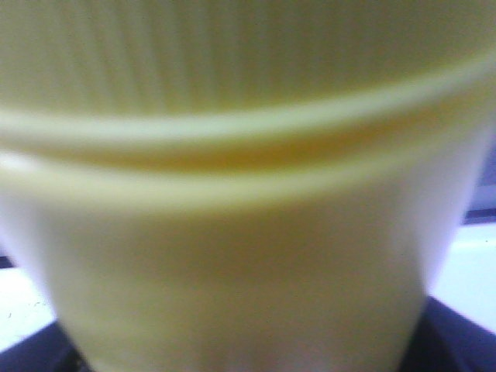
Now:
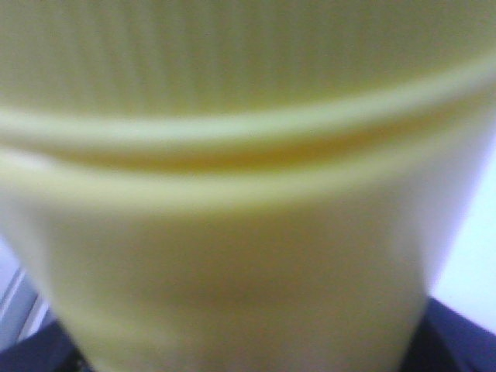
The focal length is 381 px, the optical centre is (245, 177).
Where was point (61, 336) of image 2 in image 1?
on the gripper
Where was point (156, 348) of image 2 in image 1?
on the gripper
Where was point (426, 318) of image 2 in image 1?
on the gripper
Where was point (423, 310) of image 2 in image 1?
on the gripper
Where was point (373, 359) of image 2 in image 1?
on the gripper
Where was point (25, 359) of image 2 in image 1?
on the gripper
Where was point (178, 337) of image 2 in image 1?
on the gripper
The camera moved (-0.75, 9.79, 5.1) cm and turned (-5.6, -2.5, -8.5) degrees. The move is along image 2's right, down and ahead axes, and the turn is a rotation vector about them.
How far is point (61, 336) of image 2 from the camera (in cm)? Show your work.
In image 1: it moves with the camera, so can't triangulate
Depth ≈ 7.9 cm
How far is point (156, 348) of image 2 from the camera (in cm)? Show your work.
In image 1: it moves with the camera, so can't triangulate
Depth ≈ 6.8 cm
